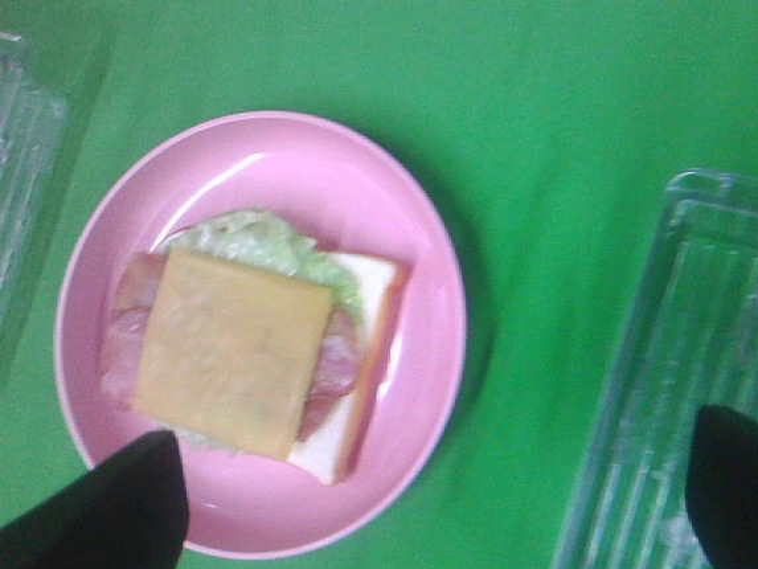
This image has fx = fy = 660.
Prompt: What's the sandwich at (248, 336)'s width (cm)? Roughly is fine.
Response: 14

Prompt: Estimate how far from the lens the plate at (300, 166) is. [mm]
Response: 343

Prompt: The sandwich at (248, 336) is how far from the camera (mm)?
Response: 312

